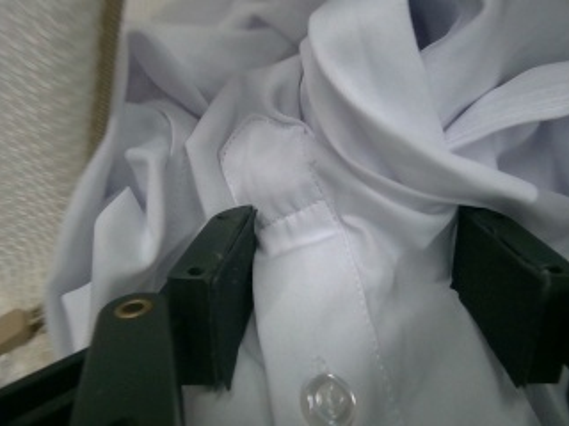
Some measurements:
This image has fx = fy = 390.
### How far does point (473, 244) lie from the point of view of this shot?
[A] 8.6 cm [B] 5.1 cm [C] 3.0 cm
[A] 8.6 cm

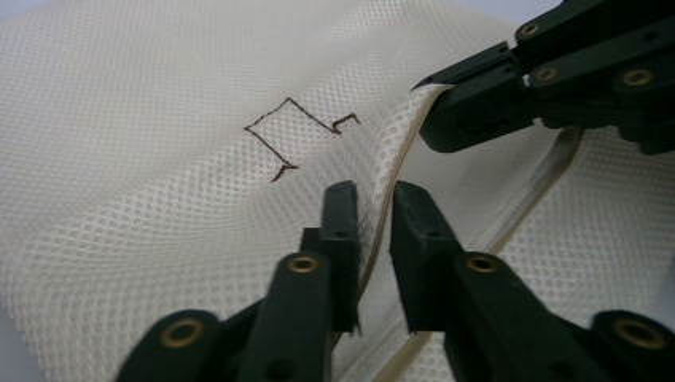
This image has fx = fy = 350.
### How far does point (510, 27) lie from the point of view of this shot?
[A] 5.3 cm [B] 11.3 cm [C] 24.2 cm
[C] 24.2 cm

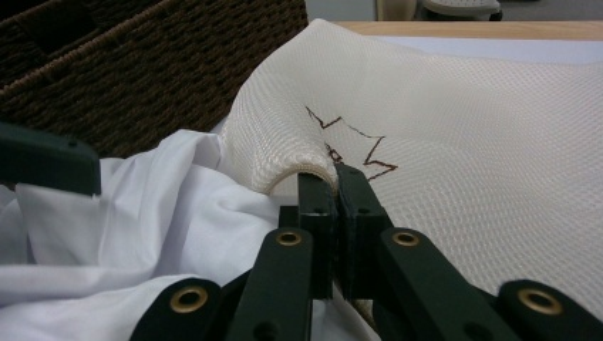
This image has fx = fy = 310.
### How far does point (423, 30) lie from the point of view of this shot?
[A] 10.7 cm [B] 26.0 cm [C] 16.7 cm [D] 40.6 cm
[D] 40.6 cm

